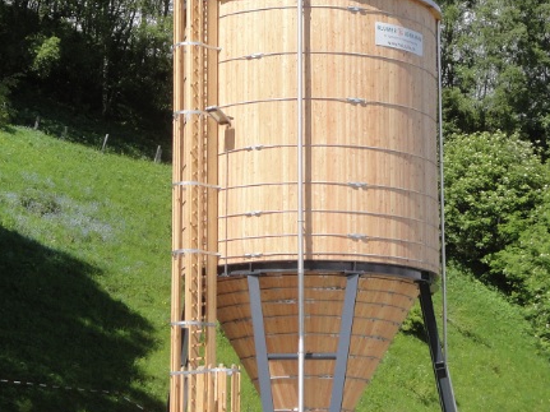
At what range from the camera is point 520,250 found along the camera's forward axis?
55.6m

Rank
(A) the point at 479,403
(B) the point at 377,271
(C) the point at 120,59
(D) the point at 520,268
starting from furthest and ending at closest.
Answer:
(C) the point at 120,59, (D) the point at 520,268, (A) the point at 479,403, (B) the point at 377,271

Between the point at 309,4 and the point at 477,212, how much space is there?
3782 centimetres

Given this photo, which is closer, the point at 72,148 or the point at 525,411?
the point at 525,411

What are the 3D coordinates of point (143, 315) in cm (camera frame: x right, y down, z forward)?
(-414, 345, 3943)

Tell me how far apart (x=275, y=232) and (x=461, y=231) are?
124 ft

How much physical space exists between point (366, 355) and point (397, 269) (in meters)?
1.76

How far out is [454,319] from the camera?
1965 inches

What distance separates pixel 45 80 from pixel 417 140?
48780 mm

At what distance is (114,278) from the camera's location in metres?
41.5

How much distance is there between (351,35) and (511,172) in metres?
39.2

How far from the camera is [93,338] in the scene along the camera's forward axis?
121 feet

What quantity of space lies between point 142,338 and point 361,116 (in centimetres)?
1818

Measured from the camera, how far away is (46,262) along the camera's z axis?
134ft

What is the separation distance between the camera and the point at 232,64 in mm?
21691

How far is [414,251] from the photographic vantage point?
2169 cm

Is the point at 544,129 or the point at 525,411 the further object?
the point at 544,129

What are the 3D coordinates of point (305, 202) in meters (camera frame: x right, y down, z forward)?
(0.51, -0.06, 20.91)

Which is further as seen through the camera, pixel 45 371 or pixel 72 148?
pixel 72 148

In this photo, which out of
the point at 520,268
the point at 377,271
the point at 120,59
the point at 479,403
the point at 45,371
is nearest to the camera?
the point at 377,271

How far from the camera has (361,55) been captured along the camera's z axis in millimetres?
21418

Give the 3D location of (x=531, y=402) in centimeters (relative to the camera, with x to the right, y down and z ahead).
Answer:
(921, 706, 4541)

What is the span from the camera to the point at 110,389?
34.0 meters
